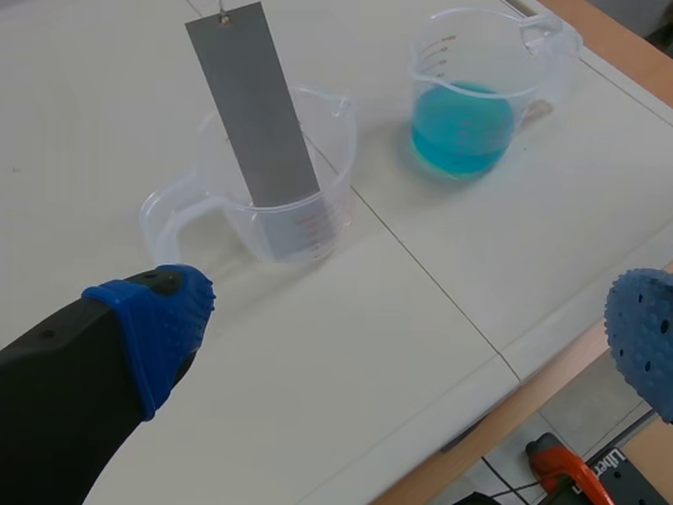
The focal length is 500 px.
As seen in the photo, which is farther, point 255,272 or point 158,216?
point 255,272

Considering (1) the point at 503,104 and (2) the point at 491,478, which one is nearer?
(1) the point at 503,104

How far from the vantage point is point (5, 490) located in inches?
2.63

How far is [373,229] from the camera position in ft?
1.189

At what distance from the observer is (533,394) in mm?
521

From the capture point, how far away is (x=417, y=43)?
346 mm

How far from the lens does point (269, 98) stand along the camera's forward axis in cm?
30.9

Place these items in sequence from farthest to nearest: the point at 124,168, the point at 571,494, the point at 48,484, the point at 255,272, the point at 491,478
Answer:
the point at 491,478 > the point at 571,494 > the point at 124,168 > the point at 255,272 > the point at 48,484

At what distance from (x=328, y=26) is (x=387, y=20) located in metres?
0.057

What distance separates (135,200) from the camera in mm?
385

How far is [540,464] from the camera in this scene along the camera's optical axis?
50.3 centimetres

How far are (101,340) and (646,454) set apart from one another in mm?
554

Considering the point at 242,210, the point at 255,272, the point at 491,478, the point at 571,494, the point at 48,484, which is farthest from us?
the point at 491,478

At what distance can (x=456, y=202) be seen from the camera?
37.1 centimetres

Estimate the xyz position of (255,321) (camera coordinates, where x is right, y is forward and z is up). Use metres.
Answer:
(-0.053, 0.330, -0.045)

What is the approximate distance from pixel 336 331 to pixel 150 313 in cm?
23.6

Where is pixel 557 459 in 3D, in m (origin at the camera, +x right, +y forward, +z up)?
(0.216, 0.467, -0.203)

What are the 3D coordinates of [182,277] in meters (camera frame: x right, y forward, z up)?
(-0.031, 0.104, -0.005)

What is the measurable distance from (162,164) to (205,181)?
126mm

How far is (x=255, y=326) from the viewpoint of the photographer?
328 mm

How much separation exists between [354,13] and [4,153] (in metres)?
0.330

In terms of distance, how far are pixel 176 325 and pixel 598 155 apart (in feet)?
1.269

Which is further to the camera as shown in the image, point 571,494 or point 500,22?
point 571,494
